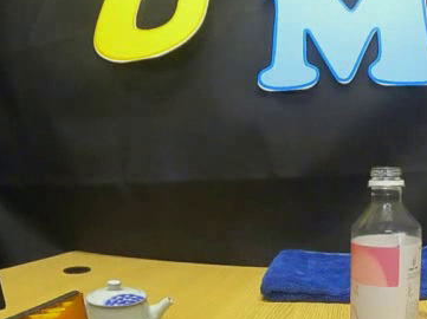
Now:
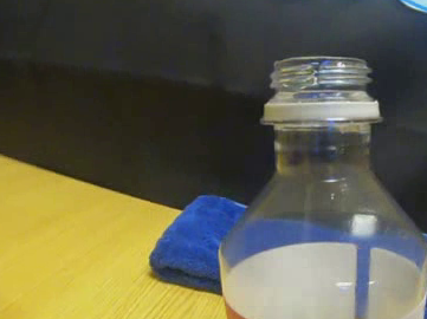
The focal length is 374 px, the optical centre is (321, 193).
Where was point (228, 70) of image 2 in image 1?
[276, 163]
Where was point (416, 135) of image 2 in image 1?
[417, 174]
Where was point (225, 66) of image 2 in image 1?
[273, 161]
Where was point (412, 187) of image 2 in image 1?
[426, 207]
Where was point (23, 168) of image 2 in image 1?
[138, 257]
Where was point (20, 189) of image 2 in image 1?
[146, 270]
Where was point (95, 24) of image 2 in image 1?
[170, 146]
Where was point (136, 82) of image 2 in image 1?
[215, 182]
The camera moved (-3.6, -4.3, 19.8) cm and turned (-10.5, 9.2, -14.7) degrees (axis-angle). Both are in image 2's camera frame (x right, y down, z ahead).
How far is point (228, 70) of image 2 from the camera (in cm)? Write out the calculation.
Same point in image 1: (276, 163)
Lens distortion: too large to triangulate
Depth ≈ 42.8 cm
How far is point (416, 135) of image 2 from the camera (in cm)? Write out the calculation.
Same point in image 1: (417, 174)
Lens distortion: too large to triangulate
Depth ≈ 47.6 cm
